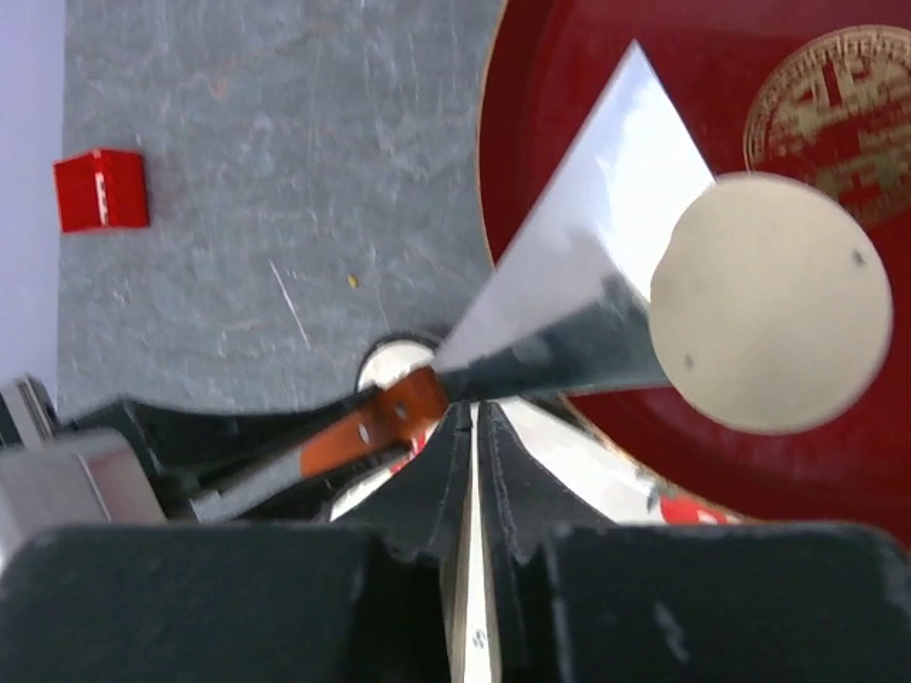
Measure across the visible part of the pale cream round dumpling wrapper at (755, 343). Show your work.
Actual span: about 5.1 cm
Endpoints: (719, 423), (824, 196)
Span in the image = sqrt((824 - 719)^2 + (423 - 196)^2) = 250 px
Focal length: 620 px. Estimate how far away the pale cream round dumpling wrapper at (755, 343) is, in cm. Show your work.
Depth = focal length * actual span / span in the image = 620 * 5.1 / 250 = 12.6 cm
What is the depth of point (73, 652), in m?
0.030
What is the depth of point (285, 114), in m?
0.405
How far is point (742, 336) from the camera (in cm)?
13.1
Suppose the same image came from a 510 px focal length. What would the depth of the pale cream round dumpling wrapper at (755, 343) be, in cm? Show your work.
Depth = focal length * actual span / span in the image = 510 * 5.1 / 250 = 10.4 cm
